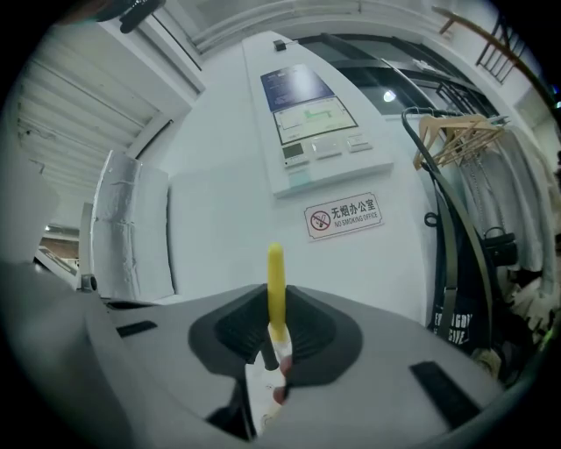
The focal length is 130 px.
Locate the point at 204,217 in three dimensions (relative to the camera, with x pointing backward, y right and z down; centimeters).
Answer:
(-54.0, -34.1, -2.4)

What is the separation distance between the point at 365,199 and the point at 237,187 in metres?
0.48

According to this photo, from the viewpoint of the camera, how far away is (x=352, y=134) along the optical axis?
384 millimetres

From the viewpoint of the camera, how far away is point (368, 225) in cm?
37.8

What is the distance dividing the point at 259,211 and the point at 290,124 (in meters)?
0.37

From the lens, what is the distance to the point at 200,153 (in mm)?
624

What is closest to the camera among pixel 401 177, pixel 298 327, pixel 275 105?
pixel 298 327

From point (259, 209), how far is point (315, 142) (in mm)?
311

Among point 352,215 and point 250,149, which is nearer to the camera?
point 352,215

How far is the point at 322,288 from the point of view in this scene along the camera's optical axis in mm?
383

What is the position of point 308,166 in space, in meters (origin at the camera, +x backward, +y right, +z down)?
(-0.409, 0.090, -0.184)

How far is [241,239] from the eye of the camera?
0.48 m

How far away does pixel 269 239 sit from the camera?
45.4 centimetres

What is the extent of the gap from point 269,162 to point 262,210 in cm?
17.7

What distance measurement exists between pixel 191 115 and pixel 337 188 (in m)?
1.22

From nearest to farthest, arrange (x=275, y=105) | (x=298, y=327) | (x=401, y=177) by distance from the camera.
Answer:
(x=298, y=327) < (x=401, y=177) < (x=275, y=105)

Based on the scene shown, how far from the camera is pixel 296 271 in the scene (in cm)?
41.3

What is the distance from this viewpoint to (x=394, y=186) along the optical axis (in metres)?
0.37

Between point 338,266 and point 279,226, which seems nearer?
point 338,266

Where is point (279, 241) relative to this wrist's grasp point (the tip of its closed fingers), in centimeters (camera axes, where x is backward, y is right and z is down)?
(-33.8, -0.1, 1.2)

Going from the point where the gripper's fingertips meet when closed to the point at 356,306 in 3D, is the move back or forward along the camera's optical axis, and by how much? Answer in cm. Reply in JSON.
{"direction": "back", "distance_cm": 4.1}

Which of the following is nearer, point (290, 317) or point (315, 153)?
point (290, 317)

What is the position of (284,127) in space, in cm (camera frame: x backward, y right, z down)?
(-46.1, 1.2, -37.7)

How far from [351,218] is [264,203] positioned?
11.97 inches

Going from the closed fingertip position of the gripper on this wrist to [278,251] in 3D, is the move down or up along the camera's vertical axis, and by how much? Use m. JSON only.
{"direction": "up", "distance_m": 0.030}

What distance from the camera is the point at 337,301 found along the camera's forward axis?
2.91 inches

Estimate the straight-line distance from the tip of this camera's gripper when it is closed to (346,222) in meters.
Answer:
0.37
